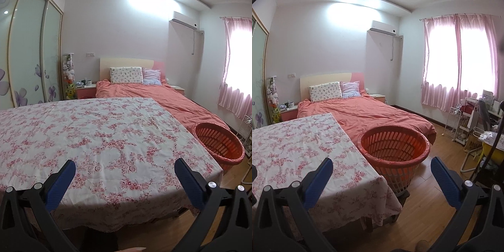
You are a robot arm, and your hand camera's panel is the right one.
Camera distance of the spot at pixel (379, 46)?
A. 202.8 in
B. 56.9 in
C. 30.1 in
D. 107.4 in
D
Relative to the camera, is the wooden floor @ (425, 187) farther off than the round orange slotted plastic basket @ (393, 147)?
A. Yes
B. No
A
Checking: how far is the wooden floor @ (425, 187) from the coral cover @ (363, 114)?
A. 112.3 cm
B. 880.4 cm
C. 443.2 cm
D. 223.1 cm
A
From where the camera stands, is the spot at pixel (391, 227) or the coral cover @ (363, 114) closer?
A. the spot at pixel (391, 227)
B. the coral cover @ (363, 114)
A
